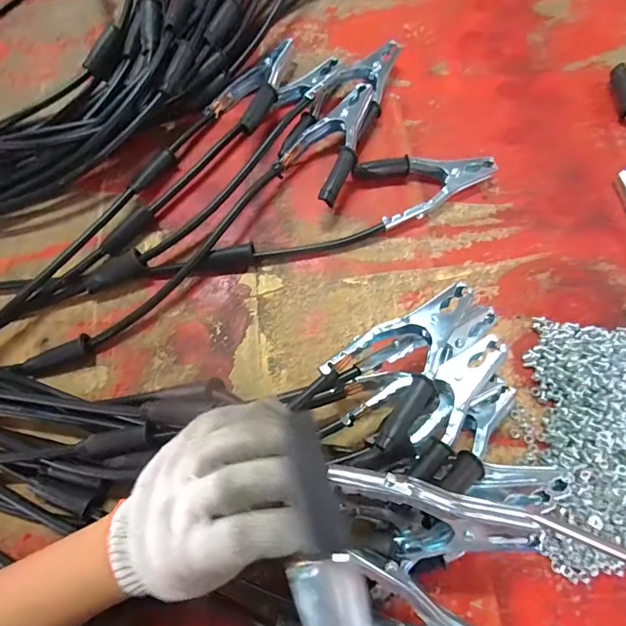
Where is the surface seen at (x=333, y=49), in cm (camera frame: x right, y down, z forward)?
(2.6, -33.7, 52.9)

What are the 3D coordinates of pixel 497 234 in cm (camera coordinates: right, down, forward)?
(19.2, -8.2, 43.0)

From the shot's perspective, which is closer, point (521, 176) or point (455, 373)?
point (455, 373)

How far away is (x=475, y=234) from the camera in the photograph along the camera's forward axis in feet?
1.416

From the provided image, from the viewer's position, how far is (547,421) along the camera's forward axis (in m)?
0.365

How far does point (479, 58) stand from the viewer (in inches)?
20.14

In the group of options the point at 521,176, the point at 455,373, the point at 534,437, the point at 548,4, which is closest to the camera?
the point at 455,373

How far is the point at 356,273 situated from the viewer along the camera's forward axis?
16.52 inches

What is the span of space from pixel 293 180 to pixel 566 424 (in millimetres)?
359

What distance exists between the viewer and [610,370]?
0.361 metres

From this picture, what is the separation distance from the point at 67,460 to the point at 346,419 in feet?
0.760

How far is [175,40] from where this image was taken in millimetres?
463

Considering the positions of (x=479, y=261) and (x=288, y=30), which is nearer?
(x=479, y=261)

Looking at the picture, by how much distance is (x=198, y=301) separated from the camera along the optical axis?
418mm

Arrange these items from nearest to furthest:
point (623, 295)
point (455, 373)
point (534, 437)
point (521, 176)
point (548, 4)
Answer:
point (455, 373) → point (534, 437) → point (623, 295) → point (521, 176) → point (548, 4)

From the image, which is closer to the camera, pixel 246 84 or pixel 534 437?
pixel 534 437

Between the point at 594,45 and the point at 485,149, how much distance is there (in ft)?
0.734

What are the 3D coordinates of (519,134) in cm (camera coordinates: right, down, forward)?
(23.4, -20.3, 47.0)

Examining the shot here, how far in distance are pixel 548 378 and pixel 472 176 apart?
21.5 centimetres

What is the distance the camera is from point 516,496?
30.6 cm

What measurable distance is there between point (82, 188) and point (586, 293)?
0.541m

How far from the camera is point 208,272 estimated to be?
42.3 cm

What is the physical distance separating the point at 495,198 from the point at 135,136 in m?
0.408
